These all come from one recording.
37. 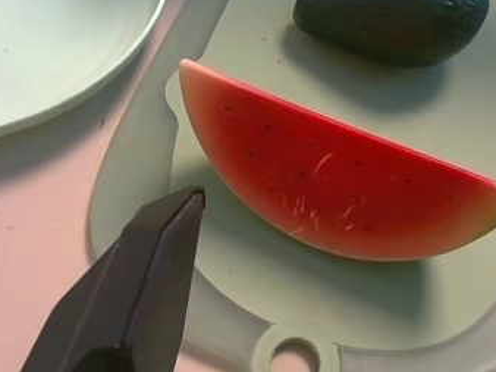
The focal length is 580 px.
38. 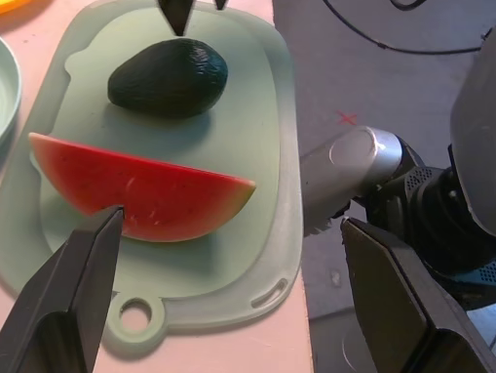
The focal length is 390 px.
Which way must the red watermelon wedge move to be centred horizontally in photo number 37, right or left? left
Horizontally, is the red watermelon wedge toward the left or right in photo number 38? left
